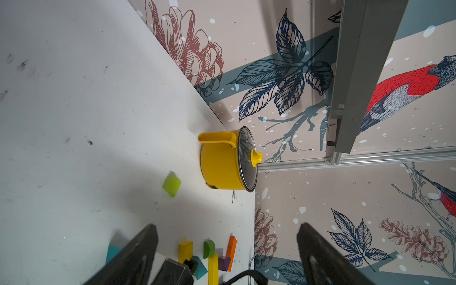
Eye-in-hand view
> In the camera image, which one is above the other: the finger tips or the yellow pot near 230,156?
The yellow pot near 230,156 appears above the finger tips in the camera image.
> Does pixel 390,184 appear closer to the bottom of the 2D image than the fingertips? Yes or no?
No.
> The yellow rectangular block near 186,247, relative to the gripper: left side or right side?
To reach the yellow rectangular block near 186,247, the hand has to go left.
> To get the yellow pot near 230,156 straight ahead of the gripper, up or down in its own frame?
In the gripper's frame, pointing straight at the yellow pot near 230,156 requires the gripper to move down.
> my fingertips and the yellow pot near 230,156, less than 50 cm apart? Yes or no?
Yes.
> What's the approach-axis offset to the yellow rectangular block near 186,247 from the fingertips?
Counting only the direction the gripper points, the yellow rectangular block near 186,247 is ahead of the jaw tips by 14.3 cm.
